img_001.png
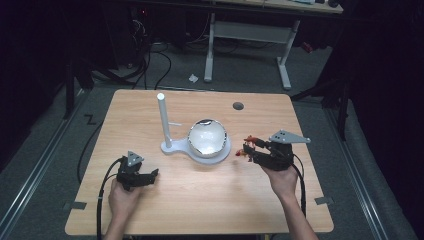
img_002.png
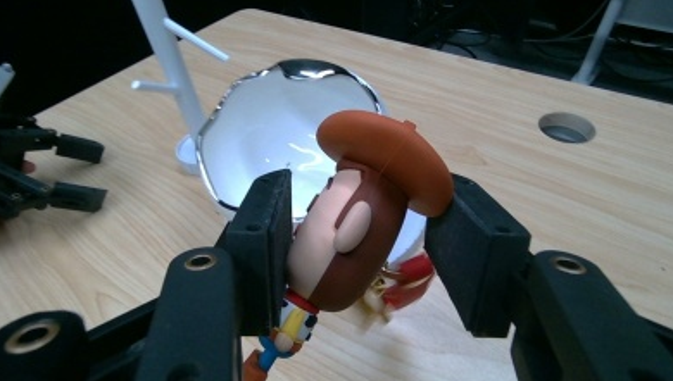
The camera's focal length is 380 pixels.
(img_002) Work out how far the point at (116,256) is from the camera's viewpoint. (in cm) ~30.3 cm
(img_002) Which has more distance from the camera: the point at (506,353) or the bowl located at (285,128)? The bowl located at (285,128)
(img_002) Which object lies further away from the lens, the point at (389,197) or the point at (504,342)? The point at (504,342)
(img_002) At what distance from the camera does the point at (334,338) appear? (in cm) ~24.2 cm
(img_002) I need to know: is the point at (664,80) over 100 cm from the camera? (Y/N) Y
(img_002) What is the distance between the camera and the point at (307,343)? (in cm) ~24.1 cm
